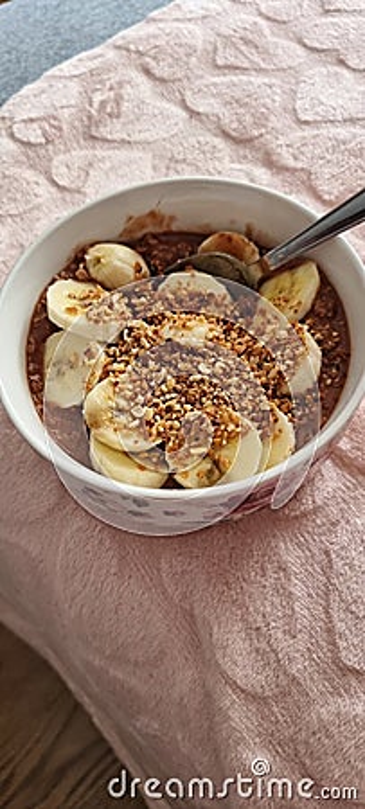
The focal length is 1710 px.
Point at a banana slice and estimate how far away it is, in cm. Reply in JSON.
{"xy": [227, 462], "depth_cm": 63.9}
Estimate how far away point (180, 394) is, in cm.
65.4
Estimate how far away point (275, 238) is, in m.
0.706
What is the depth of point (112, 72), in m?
0.812
